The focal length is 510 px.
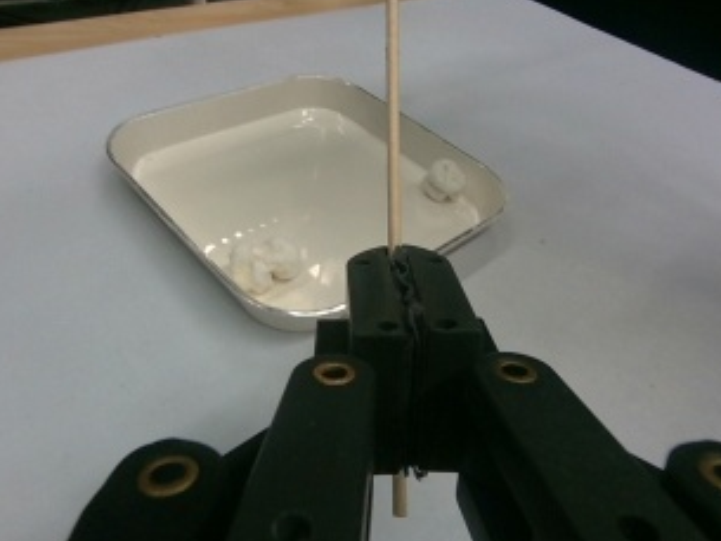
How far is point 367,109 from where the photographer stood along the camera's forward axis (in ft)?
0.981

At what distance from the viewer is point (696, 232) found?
0.948 feet

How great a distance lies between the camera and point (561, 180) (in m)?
0.304

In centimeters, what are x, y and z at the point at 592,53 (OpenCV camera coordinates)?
(20.9, -19.7, 46.9)

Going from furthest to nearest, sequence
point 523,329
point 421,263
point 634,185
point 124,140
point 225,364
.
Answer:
point 634,185 → point 124,140 → point 523,329 → point 225,364 → point 421,263

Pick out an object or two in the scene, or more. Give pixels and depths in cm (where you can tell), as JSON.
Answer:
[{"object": "tray", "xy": [199, 121], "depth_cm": 26.7}, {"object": "thin wooden stick", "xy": [391, 121]}]

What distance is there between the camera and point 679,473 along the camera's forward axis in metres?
0.057

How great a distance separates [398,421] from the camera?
0.254ft

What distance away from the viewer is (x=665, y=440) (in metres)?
0.188

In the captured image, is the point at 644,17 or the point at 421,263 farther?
the point at 644,17

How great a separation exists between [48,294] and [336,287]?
0.361ft

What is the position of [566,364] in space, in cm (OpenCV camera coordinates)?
(8.1, 3.8, 20.5)

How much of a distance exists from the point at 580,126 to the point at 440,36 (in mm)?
151

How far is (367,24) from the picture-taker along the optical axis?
42.9 centimetres

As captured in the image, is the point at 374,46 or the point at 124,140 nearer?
the point at 124,140

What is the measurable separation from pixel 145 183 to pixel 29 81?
124 millimetres

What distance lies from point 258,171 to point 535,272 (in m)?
0.144

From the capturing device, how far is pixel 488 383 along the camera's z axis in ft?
0.231
